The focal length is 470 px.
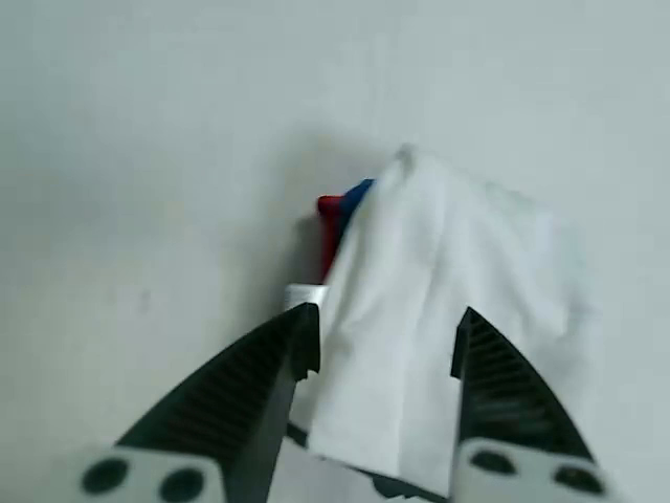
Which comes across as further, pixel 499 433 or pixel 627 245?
pixel 627 245

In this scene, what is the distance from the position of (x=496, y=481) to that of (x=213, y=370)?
0.201ft

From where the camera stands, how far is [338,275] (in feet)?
0.712

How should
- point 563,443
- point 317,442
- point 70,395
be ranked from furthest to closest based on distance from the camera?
point 70,395 > point 317,442 > point 563,443

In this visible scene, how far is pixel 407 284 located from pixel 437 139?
0.463 ft

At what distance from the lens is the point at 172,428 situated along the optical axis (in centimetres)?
8.6

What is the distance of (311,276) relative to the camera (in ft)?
0.970

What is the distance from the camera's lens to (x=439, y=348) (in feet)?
0.711

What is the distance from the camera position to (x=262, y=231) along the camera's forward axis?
0.296 metres

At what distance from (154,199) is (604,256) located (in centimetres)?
29.7

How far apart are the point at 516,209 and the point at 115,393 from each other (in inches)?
9.75

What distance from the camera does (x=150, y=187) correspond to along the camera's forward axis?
291 millimetres

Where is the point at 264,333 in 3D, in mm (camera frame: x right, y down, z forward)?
(-20, 20, 117)

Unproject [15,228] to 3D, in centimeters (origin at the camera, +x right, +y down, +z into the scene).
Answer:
(-19.5, -1.4, 27.9)

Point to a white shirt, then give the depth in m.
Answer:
(450, 283), 0.220 m

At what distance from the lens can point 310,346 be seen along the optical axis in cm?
12.8

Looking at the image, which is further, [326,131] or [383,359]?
[326,131]

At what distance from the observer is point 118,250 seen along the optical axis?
0.285 m
